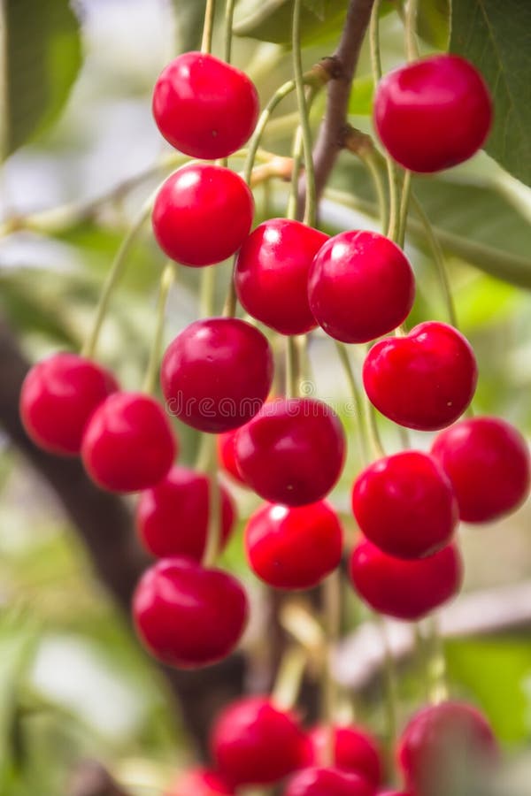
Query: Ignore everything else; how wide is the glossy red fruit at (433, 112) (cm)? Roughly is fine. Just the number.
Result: 2
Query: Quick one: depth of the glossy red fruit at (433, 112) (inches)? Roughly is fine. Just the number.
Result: 10
